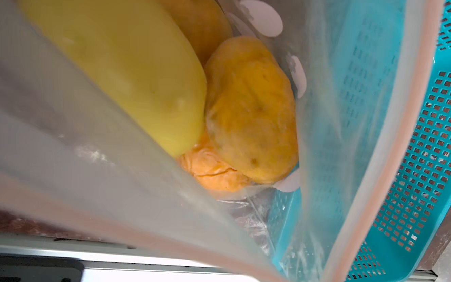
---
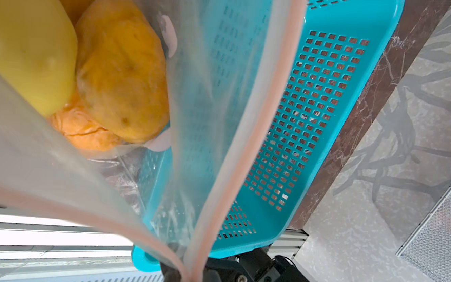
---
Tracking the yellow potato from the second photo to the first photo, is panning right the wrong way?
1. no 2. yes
1
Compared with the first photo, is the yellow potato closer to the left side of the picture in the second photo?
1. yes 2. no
1
